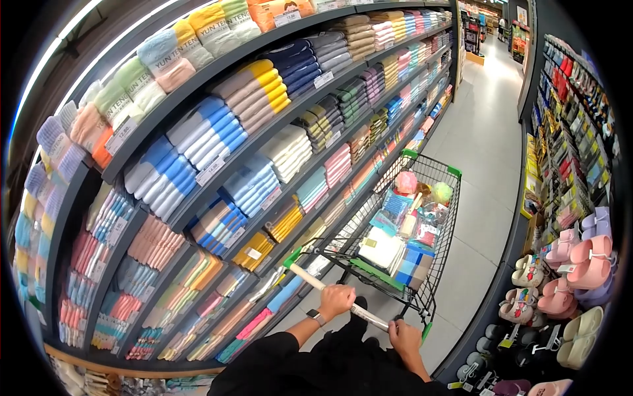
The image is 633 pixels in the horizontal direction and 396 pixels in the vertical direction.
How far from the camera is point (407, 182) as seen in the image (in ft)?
3.471

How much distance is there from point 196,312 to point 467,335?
5.686ft

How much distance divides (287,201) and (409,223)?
621 millimetres

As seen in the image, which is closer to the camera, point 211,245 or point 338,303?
point 338,303

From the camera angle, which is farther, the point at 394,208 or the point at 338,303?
the point at 394,208

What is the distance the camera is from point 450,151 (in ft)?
6.100

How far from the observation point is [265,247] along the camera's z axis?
0.981 meters

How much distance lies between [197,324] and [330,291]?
907 mm

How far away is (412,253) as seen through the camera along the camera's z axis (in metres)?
0.901

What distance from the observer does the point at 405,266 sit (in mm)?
893

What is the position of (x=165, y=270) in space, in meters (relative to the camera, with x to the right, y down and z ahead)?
(-0.567, 0.248, 0.589)

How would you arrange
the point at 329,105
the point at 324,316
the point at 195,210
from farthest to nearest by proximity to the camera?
the point at 329,105, the point at 195,210, the point at 324,316

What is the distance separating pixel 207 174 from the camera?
548 millimetres

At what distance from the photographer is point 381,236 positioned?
104.6 cm

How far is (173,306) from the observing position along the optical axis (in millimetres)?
701

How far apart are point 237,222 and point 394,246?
0.796m

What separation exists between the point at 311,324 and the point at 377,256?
0.629 m

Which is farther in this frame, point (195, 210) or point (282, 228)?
point (282, 228)

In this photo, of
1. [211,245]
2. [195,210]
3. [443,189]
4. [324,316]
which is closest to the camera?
[324,316]

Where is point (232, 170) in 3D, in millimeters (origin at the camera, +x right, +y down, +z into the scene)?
(-273, -117, 631)

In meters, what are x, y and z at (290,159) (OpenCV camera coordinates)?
(-0.099, -0.183, 0.799)

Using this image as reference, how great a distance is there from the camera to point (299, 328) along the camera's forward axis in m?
0.481

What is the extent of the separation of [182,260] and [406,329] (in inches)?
30.18
